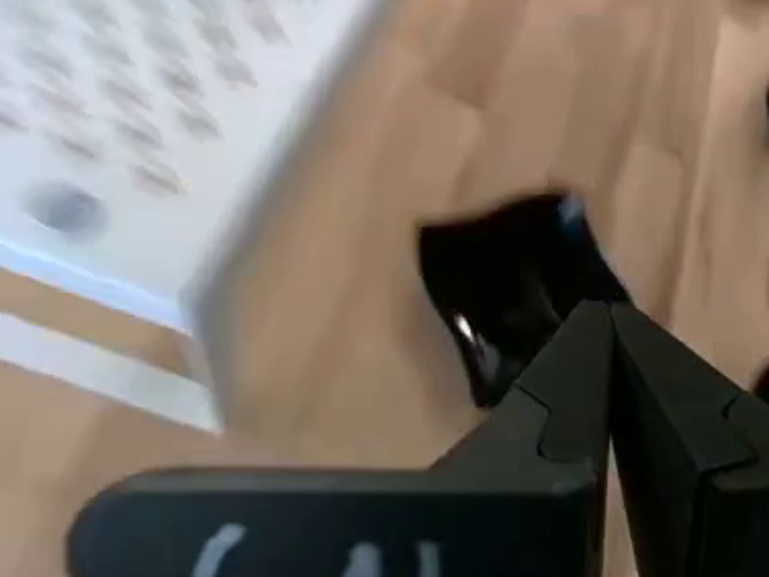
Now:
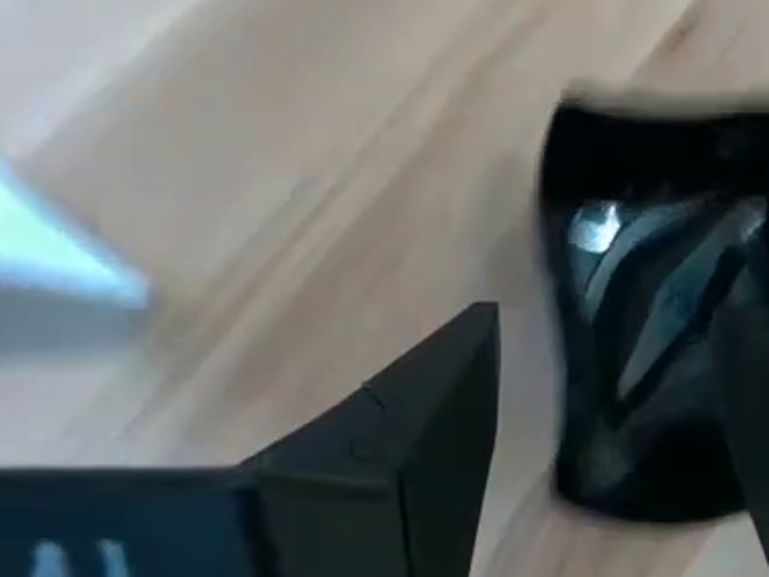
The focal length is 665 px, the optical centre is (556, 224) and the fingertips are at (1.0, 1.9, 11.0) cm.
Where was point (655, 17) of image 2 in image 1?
[447, 173]
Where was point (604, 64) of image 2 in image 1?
[427, 205]
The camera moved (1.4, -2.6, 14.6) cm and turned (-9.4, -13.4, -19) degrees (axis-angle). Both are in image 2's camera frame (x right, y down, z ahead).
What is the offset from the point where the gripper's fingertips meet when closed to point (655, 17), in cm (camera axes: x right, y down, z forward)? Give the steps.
In image 1: (447, 173)
Lens distortion: small
With the camera's turn undone = (447, 173) rotated by (9.4, 13.4, 19) degrees = (642, 55)
Parallax in y = 55 - 17 = 38 px
Pixels from centre = 55 - 224 = -169 px
Depth = (focal length * move down - pixels from centre * move ahead) / parallax = (665 * (-2.6) - (-169) * 14.6) / 38 = (-1729 - (-2467.4)) / 38 = 738.4 / 38 = 19.4 cm
Right of the camera = (x - centre x) * depth / focal length = (655 - 556) * 19.4 / 665 = 2.9 cm
Down from the camera = (y - centre y) * depth / focal length = (17 - 224) * 19.4 / 665 = -6.0 cm
From the fingertips = (right, down, depth) - fingertips = (2.9, -6.0, 19.4) - (1.0, 1.9, 11.0) = (1.9, -7.9, 8.4) cm
Between the fingers? no
